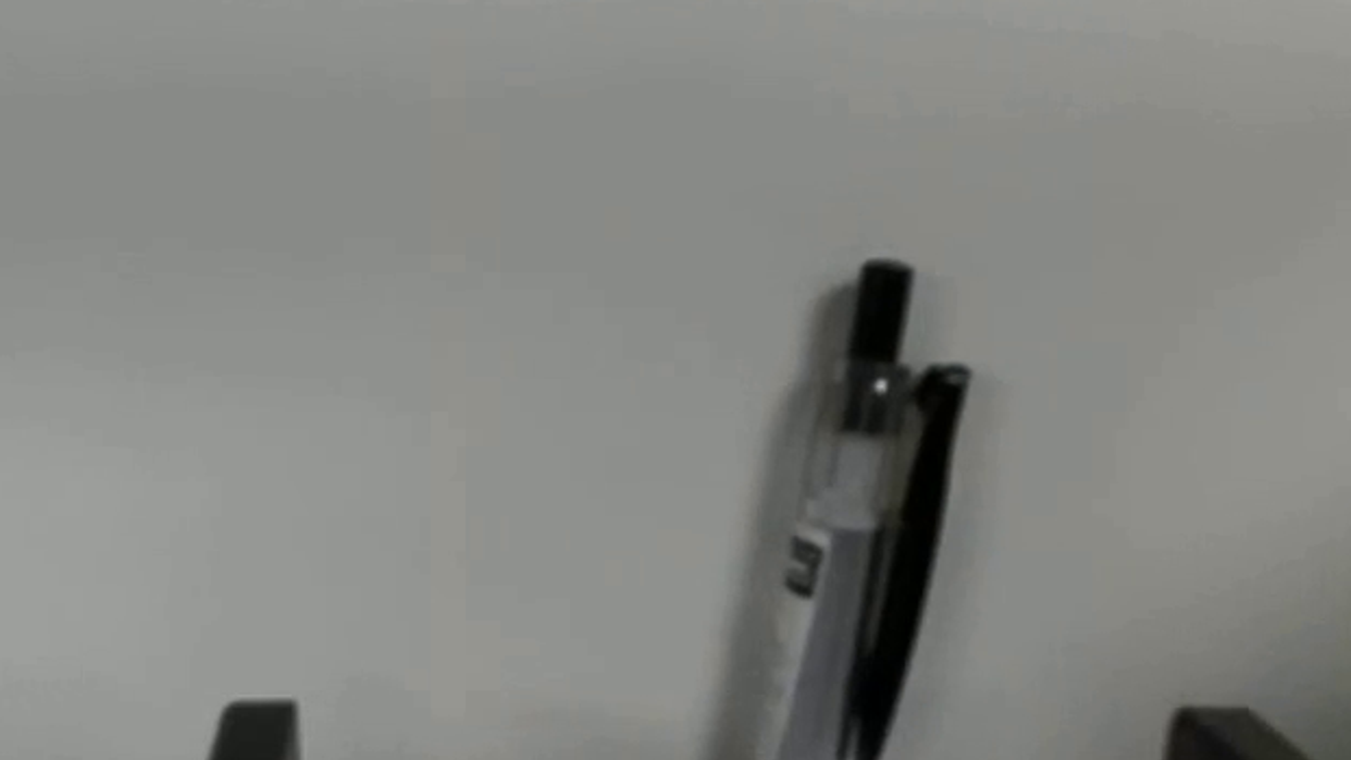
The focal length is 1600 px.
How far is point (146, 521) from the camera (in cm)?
18.7
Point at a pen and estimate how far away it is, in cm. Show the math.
Location: (871, 488)
Edges: (770, 672), (896, 701)
Apparent size = sqrt((896 - 770)**2 + (701 - 672)**2) = 129 px
True size ~ 1.4 cm
Distance from the camera = focal length * true size / apparent size = 1600 * 1.4 / 129 = 17.4 cm
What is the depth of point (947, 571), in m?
0.179
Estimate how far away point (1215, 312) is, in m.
0.169
